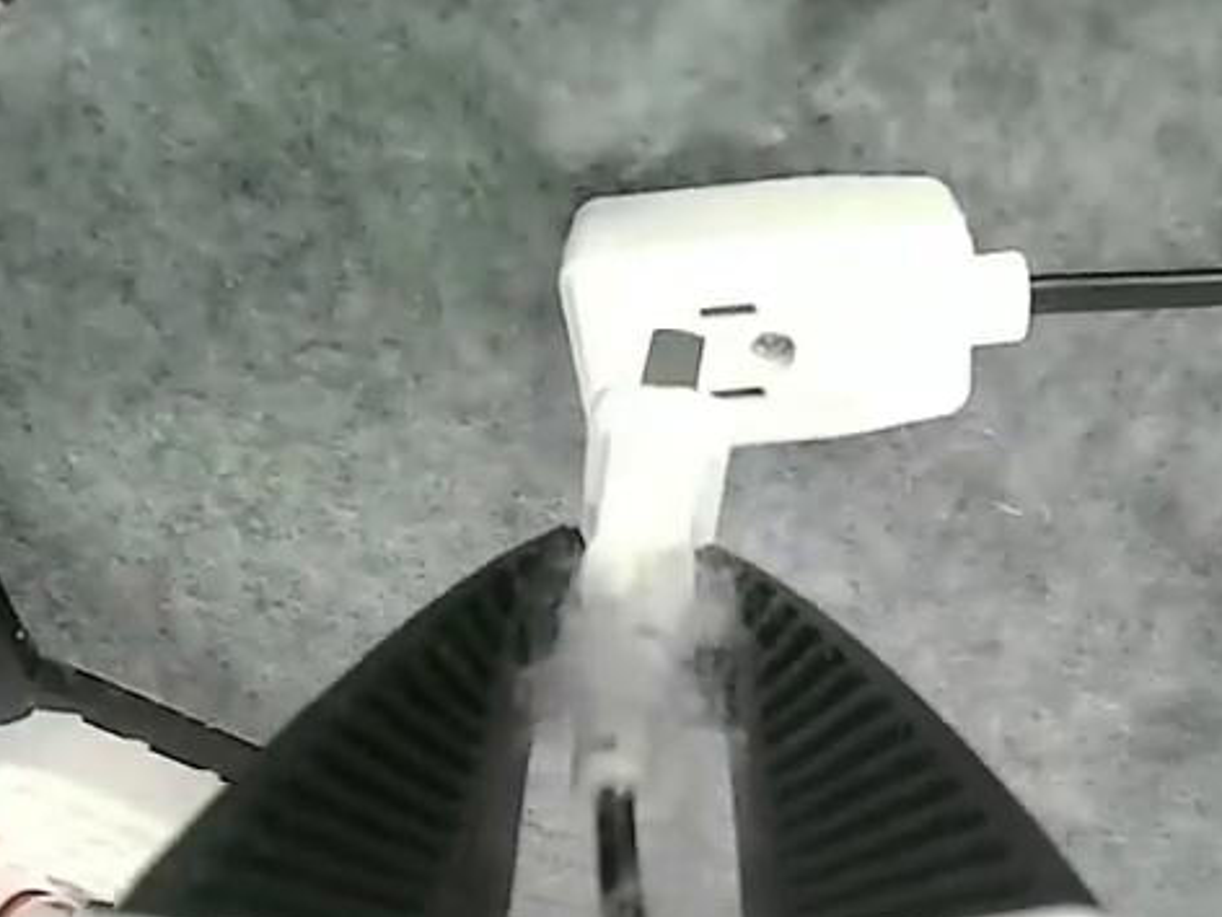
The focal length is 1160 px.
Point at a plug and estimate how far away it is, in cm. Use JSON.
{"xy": [834, 299], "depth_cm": 13.8}
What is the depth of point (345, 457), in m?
0.186
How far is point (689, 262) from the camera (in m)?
0.135
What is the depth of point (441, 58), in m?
0.146
